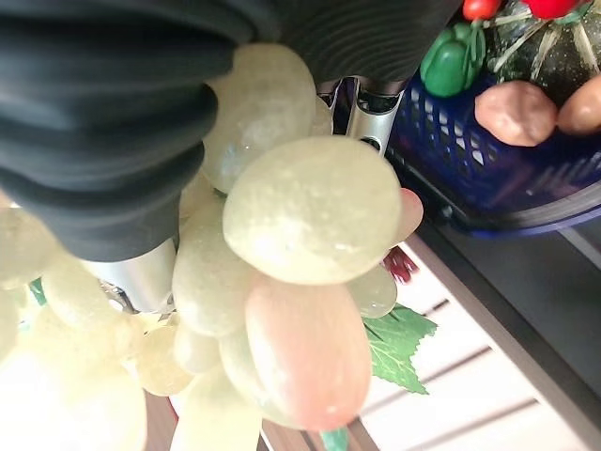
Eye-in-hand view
Camera-to-surface at (524, 24) range? A rough figure will do.
=> Roughly 0.34 m.
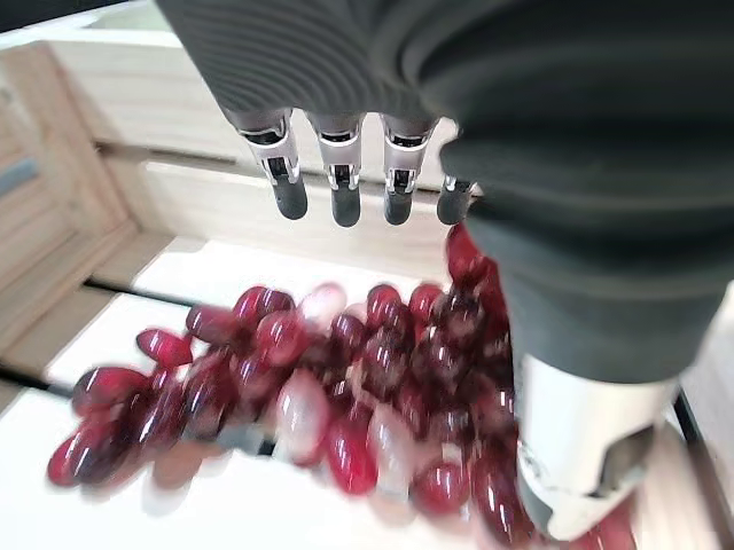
Camera-to-surface at (447, 479) range? A rough figure will do.
=> Roughly 0.13 m.
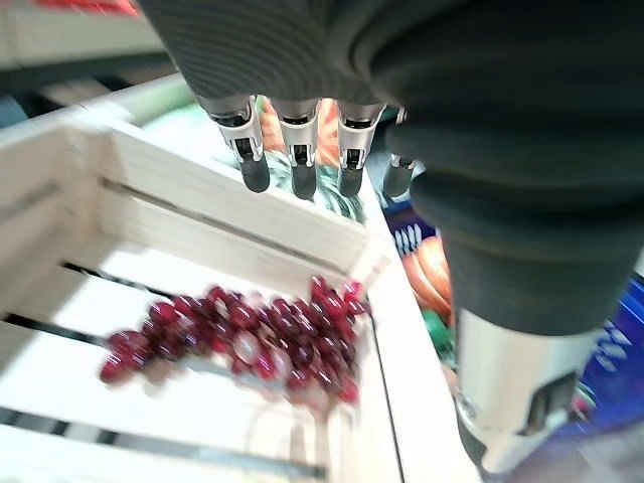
Camera-to-surface at (359, 113) range? A rough figure will do.
=> Roughly 0.13 m.
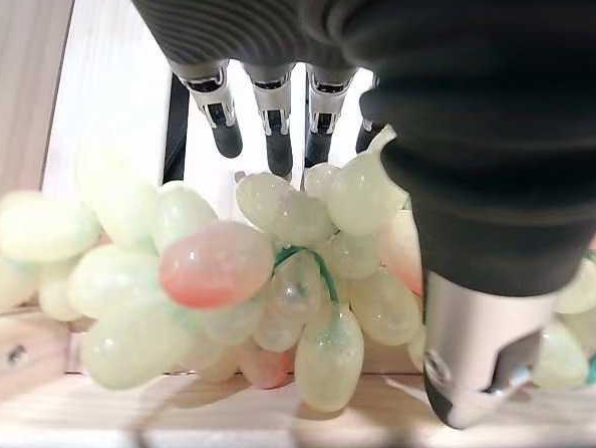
Camera-to-surface at (339, 388) range? A rough figure will do.
=> Roughly 0.10 m.
